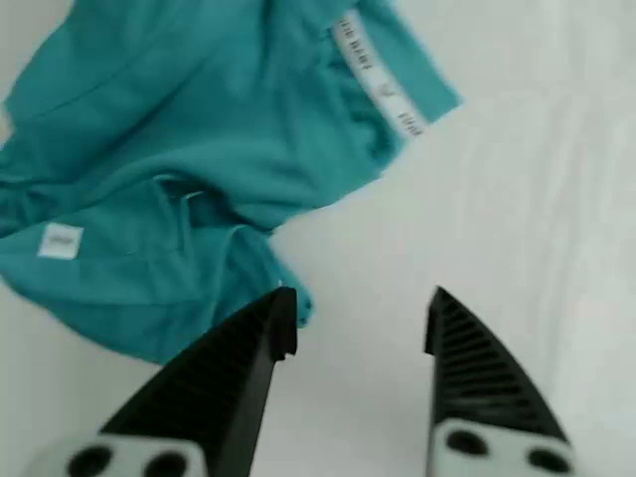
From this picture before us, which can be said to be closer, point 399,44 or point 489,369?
point 489,369

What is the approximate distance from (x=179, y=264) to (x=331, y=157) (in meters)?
0.084

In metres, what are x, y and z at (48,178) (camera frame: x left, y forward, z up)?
(0.117, 0.206, 0.025)

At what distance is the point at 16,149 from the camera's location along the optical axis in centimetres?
20.2

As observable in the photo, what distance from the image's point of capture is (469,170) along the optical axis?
18.2 centimetres

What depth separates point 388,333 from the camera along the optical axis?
0.661 feet

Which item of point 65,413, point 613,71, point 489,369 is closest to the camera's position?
point 489,369

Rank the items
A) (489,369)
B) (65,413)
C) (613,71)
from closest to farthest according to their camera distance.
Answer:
(489,369)
(613,71)
(65,413)

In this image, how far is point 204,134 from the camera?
0.193 meters

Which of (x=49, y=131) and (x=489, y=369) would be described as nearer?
(x=489, y=369)

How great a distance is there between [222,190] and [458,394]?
13.6cm

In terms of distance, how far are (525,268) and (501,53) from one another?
8.6cm

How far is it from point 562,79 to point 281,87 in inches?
4.23

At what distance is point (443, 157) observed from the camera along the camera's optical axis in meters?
0.182

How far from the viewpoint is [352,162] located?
0.187m

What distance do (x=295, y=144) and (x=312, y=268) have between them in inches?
2.15

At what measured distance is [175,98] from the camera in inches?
7.53

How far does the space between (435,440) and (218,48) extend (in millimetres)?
163

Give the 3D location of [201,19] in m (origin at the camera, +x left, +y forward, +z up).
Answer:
(0.042, 0.178, 0.084)

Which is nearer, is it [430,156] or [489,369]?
[489,369]

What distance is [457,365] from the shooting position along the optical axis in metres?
0.096

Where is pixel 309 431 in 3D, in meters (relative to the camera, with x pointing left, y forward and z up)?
(-0.001, 0.217, -0.095)

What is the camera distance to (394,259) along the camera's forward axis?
0.194 m
